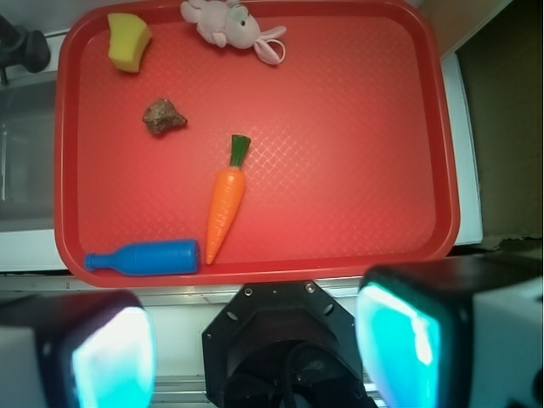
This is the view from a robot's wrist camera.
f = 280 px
Give the pixel coordinates of the red tray. Not visible? Then just say "None".
x=256, y=272
